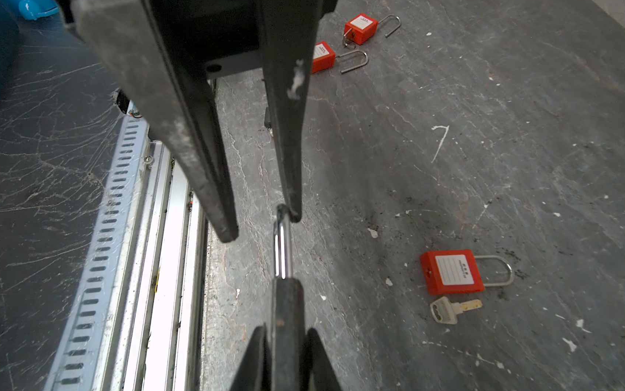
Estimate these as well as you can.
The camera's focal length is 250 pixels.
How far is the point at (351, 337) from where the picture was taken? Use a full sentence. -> Looking through the camera, the point at (351, 337) is about 24.8 centimetres away.
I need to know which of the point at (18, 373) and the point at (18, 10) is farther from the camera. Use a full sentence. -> In this photo, of the point at (18, 373) and the point at (18, 10), the more distant one is the point at (18, 10).
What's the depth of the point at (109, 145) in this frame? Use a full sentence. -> Measured from the camera, the point at (109, 145) is 32.4 centimetres away.
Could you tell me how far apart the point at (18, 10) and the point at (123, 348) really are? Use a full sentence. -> The vector from the point at (18, 10) to the point at (123, 348) has a length of 63.6 centimetres.
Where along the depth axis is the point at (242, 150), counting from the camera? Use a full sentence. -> From the viewpoint of this photo, the point at (242, 150) is 33.7 centimetres away.
